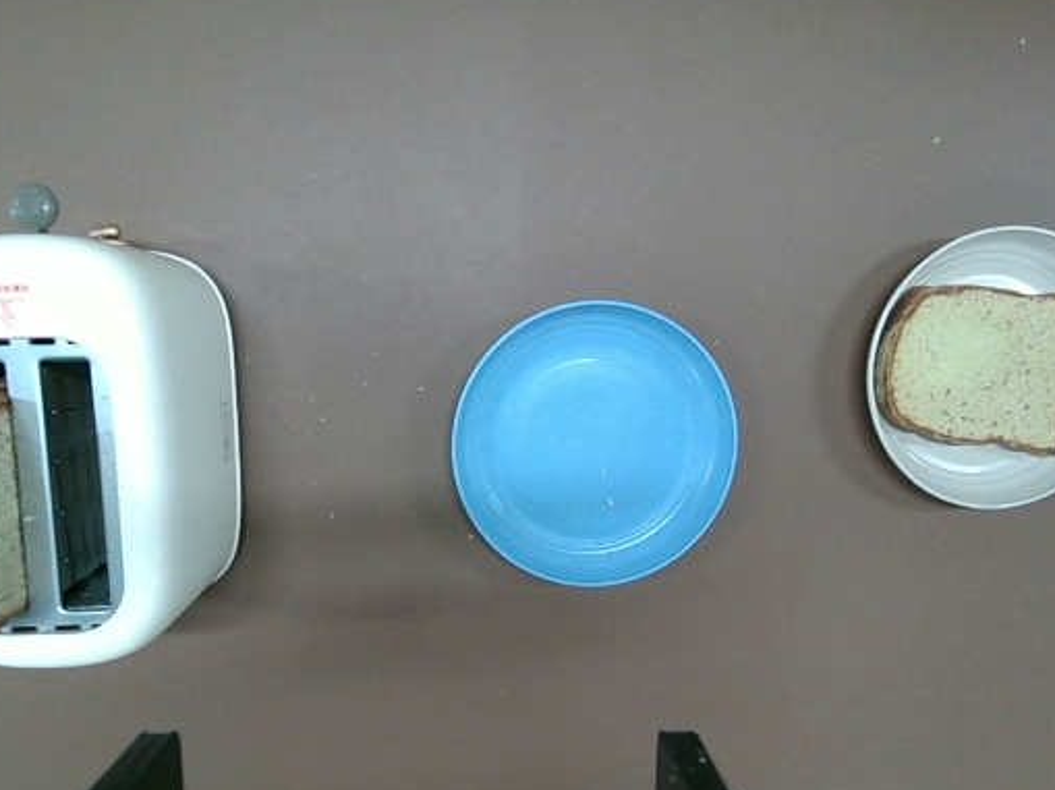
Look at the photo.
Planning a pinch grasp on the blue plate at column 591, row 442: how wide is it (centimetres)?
~20.1 centimeters.
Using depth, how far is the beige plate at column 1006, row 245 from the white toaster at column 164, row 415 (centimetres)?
~56.5 centimeters.
